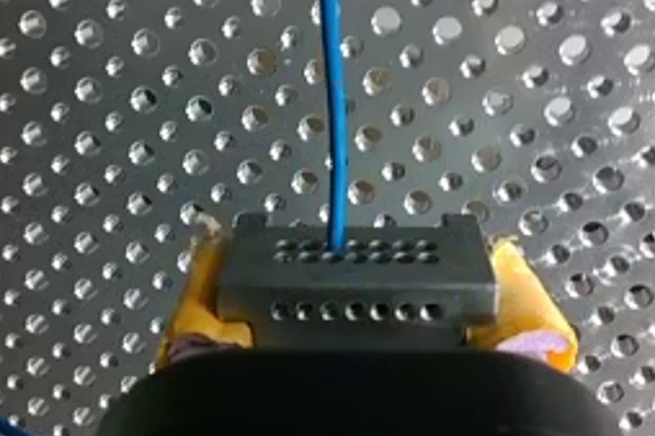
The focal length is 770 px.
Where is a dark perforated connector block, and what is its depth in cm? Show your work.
Pixel: (395, 292)
Edge pixels: (220, 282), (493, 282)
Span in pixels = 493 - 220 = 273 px
True span ≈ 4.1 cm
Distance = focal length × true span / span in pixels = 770 × 4.1 / 273 = 11.6 cm
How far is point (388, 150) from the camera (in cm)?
26.5
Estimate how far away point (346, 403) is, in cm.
7.9
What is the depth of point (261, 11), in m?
0.255
